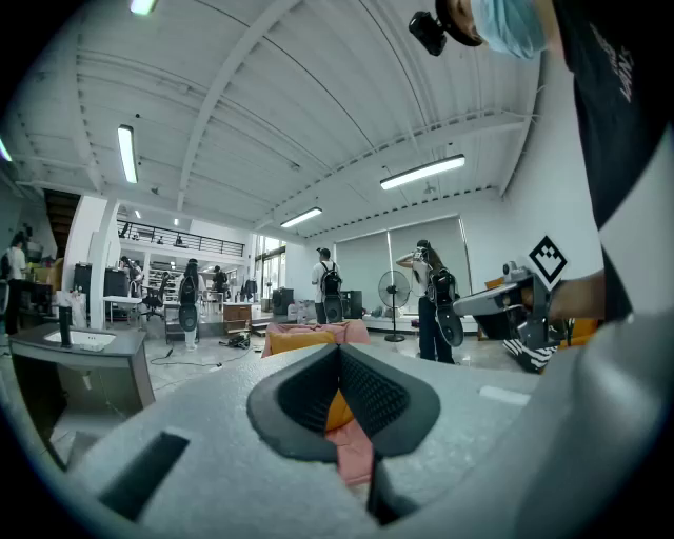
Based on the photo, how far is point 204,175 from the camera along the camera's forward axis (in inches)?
78.07

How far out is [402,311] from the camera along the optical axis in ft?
12.265

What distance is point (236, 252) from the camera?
6863 mm

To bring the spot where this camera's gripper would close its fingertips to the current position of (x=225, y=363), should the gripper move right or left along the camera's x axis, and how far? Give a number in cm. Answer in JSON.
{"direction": "left", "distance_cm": 164.0}

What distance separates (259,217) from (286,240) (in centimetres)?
129.5

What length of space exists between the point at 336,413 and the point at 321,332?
453mm

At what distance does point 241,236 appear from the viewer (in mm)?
6983

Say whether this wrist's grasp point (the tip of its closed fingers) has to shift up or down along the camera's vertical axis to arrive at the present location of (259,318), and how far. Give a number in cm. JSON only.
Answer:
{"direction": "down", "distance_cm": 154.5}

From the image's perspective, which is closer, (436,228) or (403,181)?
(403,181)

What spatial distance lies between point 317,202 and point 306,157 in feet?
4.245

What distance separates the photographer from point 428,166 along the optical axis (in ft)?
5.670

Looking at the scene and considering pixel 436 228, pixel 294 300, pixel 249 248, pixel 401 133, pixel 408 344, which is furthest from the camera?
pixel 249 248

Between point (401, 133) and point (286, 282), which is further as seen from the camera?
point (286, 282)

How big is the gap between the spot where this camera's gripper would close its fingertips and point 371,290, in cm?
427.1

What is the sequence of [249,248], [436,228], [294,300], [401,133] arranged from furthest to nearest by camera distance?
[249,248] > [294,300] > [436,228] > [401,133]

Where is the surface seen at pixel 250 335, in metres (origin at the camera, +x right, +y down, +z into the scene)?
(-2.098, 1.674, 3.380)

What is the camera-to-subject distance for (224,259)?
6493mm

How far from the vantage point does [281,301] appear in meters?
4.959

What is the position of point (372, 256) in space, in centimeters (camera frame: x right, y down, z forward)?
(96.9, -27.1, 431.9)

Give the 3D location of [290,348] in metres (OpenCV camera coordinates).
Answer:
(-0.239, 0.423, 0.738)

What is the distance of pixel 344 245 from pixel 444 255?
2786 mm

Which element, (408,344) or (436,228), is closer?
(408,344)

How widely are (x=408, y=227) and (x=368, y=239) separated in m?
1.144

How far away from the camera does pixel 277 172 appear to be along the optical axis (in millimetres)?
2261

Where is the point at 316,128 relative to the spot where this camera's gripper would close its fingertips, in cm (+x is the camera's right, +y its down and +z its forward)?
(-25.7, -171.2, 144.9)

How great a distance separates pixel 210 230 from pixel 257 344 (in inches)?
245.76

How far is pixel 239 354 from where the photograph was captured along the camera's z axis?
7.487ft
